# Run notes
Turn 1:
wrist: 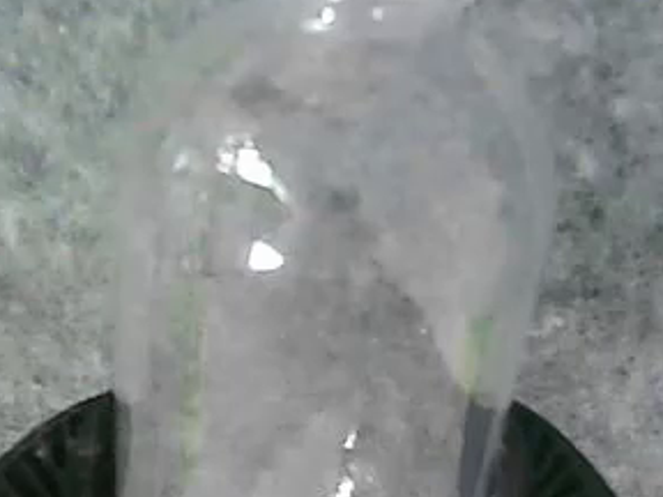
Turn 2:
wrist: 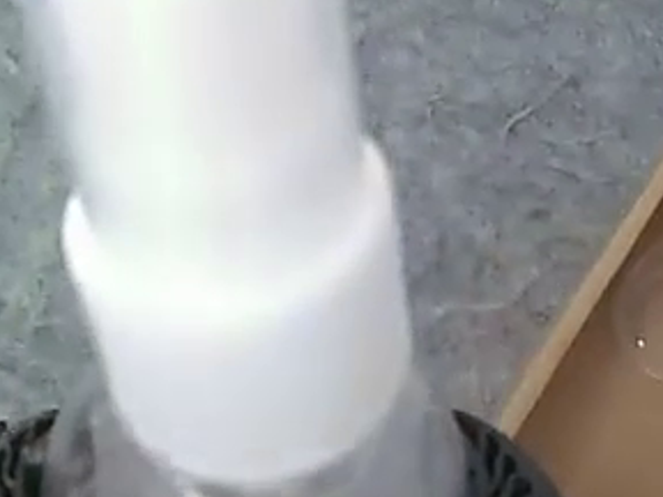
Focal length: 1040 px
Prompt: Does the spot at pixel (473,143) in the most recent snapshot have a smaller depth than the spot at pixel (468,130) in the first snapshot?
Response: no

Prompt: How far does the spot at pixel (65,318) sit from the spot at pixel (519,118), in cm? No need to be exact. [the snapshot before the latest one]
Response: approx. 6 cm

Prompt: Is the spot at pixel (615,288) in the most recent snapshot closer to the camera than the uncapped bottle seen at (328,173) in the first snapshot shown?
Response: no

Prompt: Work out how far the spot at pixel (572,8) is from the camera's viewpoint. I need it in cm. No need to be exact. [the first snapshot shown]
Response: approx. 12 cm

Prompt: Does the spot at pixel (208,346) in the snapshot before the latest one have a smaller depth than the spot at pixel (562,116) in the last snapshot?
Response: yes

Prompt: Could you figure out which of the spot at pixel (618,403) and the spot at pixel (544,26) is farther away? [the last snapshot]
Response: the spot at pixel (544,26)

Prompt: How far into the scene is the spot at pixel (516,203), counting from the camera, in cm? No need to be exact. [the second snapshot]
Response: approx. 42 cm

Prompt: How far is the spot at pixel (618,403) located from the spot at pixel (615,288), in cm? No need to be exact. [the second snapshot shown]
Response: approx. 4 cm

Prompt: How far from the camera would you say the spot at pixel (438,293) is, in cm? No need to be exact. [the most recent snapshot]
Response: approx. 40 cm

